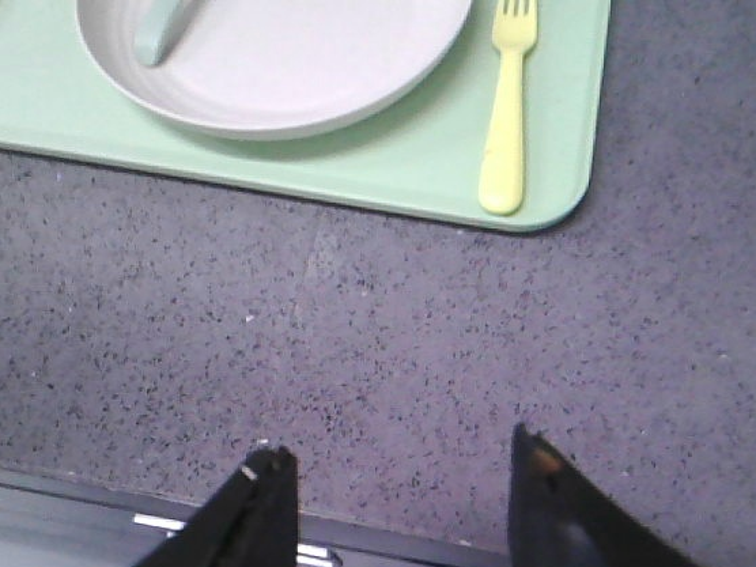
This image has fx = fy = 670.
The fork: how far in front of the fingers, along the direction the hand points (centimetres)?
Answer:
Approx. 33.2 cm.
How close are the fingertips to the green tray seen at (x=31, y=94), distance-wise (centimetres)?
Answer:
approx 37.8 cm
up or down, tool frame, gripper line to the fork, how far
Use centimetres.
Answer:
Roughly 9.0 cm up.
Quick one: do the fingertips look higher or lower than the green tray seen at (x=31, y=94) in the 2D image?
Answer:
The fingertips are lower in the 2D image.
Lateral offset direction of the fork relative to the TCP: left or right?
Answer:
Easy: right.
